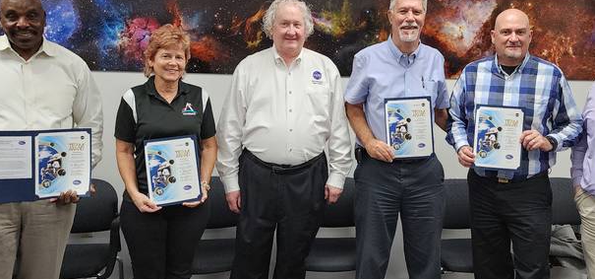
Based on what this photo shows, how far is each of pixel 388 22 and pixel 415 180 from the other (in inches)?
53.9

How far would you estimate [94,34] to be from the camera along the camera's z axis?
3.67 metres

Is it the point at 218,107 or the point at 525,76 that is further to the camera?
the point at 218,107

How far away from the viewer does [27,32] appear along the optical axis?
255cm

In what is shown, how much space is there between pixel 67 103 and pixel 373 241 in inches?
64.8

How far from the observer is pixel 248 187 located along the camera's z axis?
2.91m

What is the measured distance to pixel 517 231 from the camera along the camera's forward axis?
2694mm

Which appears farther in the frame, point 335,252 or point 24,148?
point 335,252

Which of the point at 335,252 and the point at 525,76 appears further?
the point at 335,252

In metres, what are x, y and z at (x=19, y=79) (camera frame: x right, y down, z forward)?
(-1.24, -0.27, 2.60)

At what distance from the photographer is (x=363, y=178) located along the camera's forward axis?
2.90 metres

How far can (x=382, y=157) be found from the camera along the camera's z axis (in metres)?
2.78

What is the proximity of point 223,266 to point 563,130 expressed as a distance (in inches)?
80.4

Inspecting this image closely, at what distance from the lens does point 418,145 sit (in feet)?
8.96

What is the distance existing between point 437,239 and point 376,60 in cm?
100

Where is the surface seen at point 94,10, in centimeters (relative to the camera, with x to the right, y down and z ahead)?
(-129, -83, 365)

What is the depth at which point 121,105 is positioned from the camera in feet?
8.97

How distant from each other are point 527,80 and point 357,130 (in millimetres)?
916

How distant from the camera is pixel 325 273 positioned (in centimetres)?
394

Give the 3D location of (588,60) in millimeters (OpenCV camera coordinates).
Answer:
(2106, -569, 3765)

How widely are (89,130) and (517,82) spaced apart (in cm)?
207
